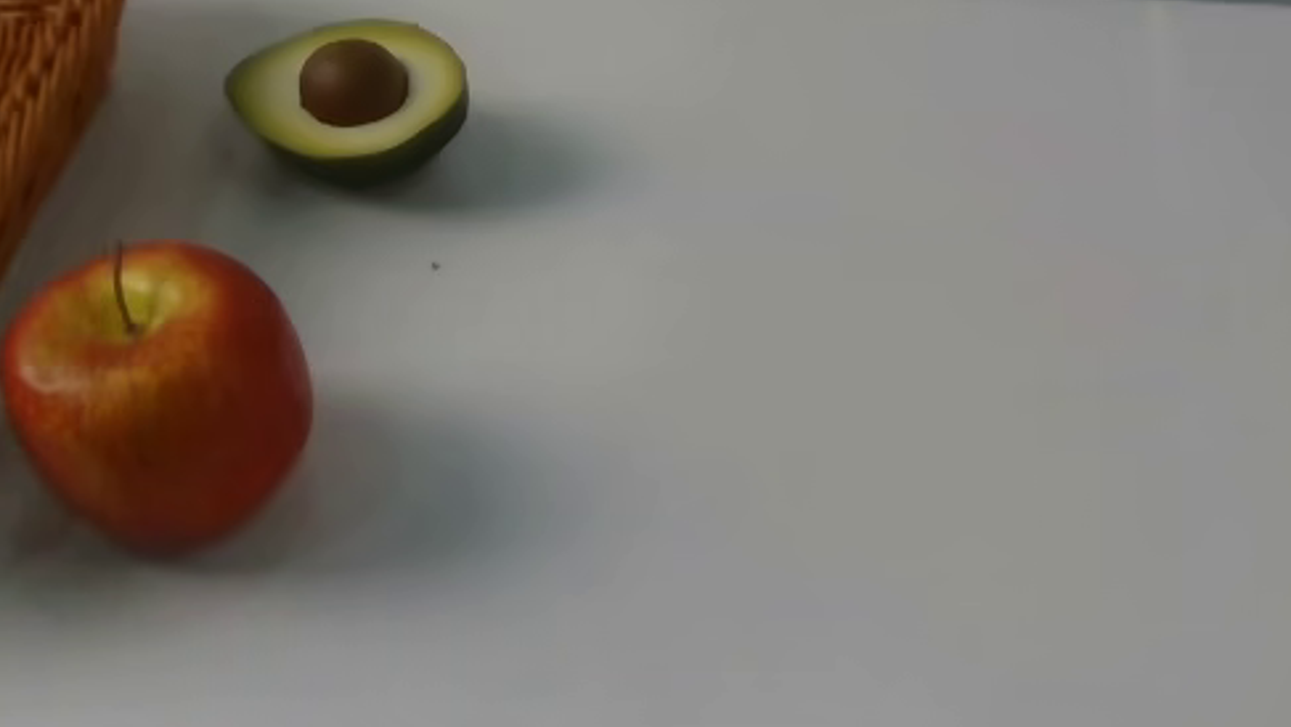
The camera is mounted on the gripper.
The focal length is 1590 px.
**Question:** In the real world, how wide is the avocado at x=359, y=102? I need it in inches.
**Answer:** roughly 2.9in

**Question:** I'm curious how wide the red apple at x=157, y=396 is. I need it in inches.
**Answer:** roughly 3.0in

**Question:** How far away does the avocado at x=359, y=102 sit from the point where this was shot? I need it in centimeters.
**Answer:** roughly 54.7cm

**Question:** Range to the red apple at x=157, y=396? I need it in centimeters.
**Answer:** roughly 41.6cm

